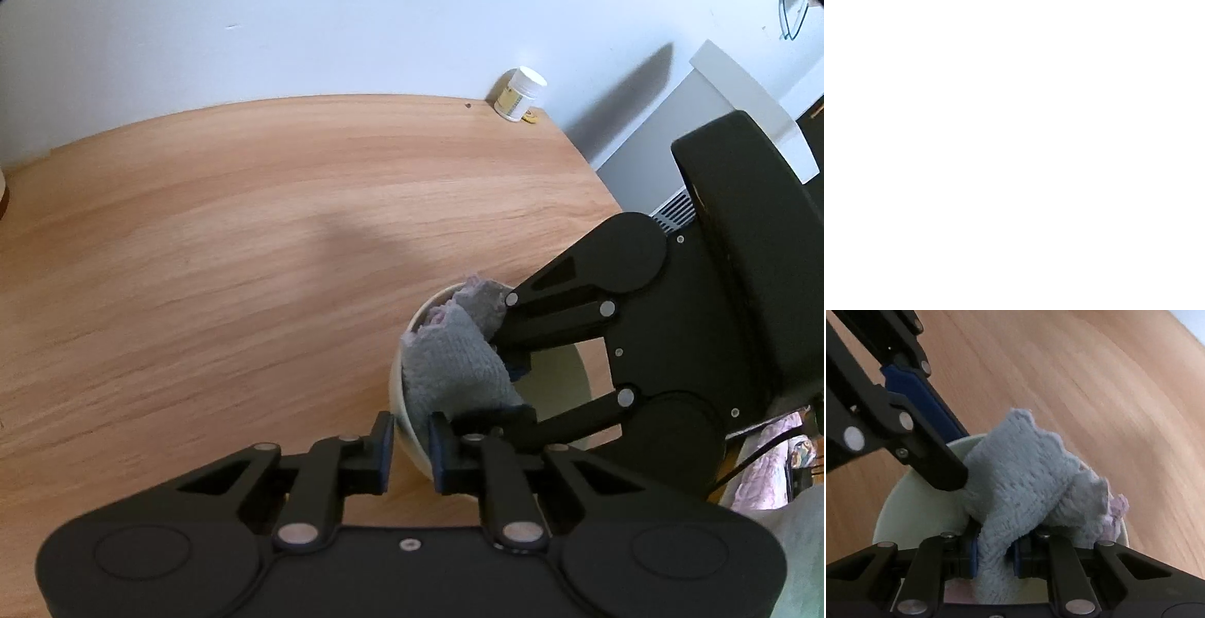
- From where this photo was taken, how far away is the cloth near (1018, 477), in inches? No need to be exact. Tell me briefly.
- Roughly 4 in.
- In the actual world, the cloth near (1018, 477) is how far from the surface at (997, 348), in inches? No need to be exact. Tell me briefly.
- approx 6 in
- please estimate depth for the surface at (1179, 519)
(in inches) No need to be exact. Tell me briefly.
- 7 in or so.
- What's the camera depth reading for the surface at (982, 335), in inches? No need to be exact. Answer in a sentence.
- The surface at (982, 335) sits about 9 in away.
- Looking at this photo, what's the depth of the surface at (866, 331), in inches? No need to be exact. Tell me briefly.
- Approximately 4 in.
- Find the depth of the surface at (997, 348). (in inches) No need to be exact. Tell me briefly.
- Approximately 9 in.
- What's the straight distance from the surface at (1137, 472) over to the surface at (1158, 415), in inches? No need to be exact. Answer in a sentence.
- That's roughly 2 in.
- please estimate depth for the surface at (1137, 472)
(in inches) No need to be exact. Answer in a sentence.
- It's 7 in away.
